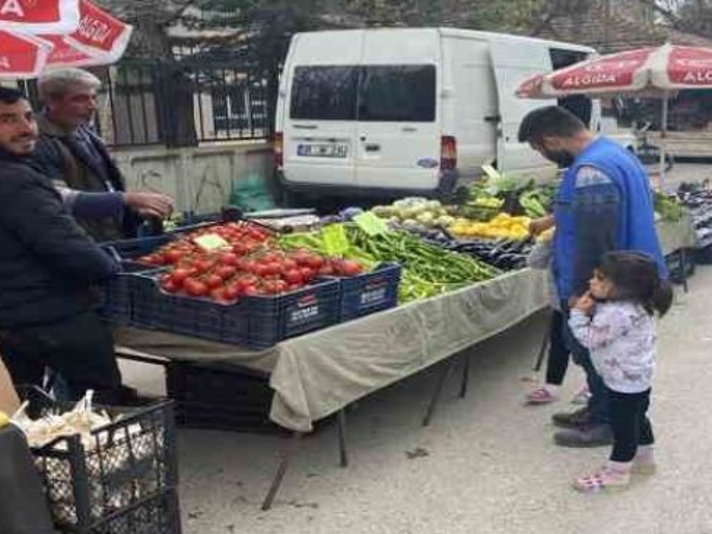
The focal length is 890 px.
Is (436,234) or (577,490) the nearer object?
(577,490)

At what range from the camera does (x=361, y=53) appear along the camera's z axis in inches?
415

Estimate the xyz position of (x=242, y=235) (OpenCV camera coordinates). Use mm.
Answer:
(-667, -185, 5268)

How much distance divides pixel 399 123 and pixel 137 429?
7.82 meters

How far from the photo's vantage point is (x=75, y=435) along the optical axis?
292 centimetres

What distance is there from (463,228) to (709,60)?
12.4 ft

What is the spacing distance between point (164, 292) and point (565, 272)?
200 cm

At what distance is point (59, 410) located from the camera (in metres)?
3.46

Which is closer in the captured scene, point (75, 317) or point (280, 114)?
point (75, 317)

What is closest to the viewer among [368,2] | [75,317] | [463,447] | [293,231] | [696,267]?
[75,317]

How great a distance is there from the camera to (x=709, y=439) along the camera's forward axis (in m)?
4.82

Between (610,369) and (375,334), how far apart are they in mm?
1116

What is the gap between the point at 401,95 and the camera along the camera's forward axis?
1043 centimetres

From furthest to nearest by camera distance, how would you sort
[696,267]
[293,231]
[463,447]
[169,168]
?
1. [169,168]
2. [696,267]
3. [293,231]
4. [463,447]

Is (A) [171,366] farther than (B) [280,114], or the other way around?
(B) [280,114]

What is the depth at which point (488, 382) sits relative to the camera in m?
5.96

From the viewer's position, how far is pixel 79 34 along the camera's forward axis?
4335mm

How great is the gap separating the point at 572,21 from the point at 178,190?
15877 mm

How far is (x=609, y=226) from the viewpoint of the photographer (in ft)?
13.9

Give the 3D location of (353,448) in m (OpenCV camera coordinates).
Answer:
(-0.01, 0.98, 4.83)

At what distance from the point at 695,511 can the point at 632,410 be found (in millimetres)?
511

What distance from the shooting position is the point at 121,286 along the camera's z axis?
14.0ft

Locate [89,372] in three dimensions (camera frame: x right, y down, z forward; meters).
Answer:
(-1.17, 0.46, 3.92)
